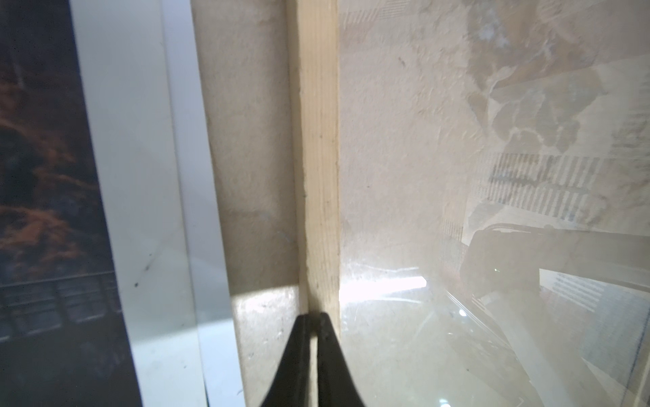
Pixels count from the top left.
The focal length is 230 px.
Q: Tell me how far into the scene the surface at (342, 193) sits, measured from the camera.
[A] 2.4 in
[B] 4.3 in
A: B
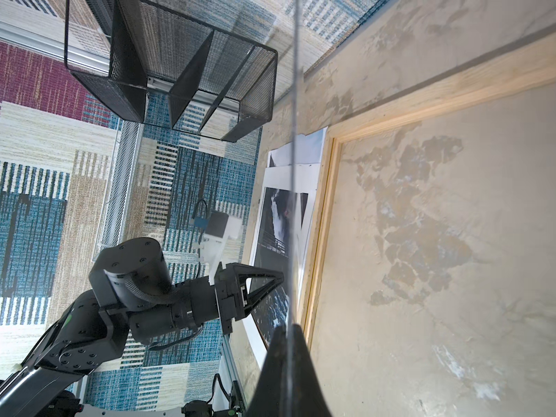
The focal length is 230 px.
Q: Tell me how far into the scene the surface at (466, 351) sits, measured from the camera.
[A] 23.4 in
[B] 12.4 in
[C] 6.6 in
[D] 44.2 in
A: C
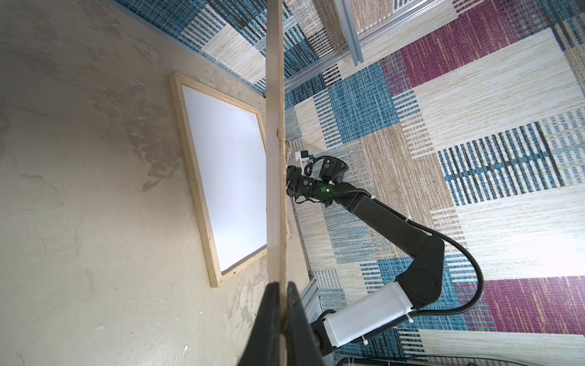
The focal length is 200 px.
Q: Tell me how far into the scene the surface at (251, 144) sits, measured from the camera.
[A] 39.1 in
[B] 57.8 in
[C] 18.0 in
[D] 26.5 in
A: D
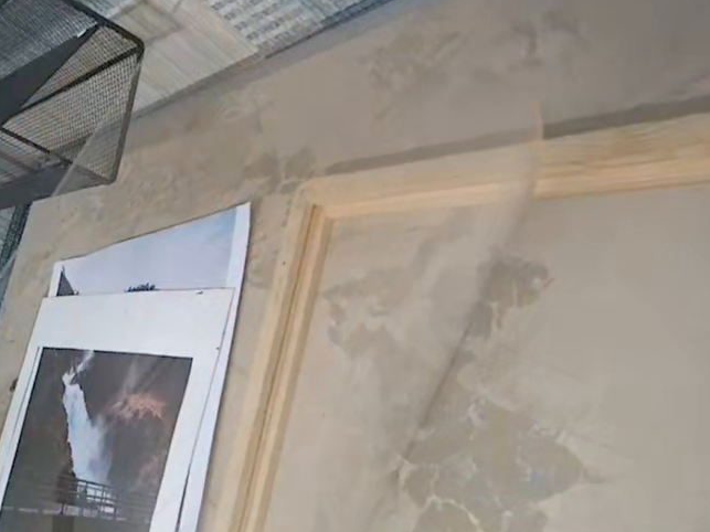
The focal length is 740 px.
Q: Tell me how far into the scene the surface at (454, 406) sits, measured from the camera.
[A] 30.8 in
[B] 16.2 in
A: B
